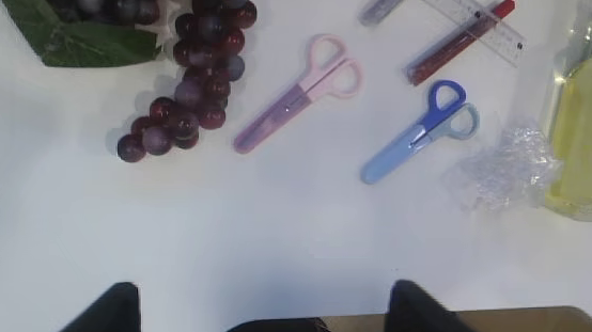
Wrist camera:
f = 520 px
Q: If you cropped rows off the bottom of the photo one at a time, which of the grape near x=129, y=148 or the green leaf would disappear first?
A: the grape
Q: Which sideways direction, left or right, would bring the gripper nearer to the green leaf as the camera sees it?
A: left
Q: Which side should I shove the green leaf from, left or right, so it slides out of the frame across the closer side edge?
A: right
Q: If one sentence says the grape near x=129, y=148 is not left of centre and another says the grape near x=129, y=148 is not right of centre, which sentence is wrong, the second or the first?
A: the first
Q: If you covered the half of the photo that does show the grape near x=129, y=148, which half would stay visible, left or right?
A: right
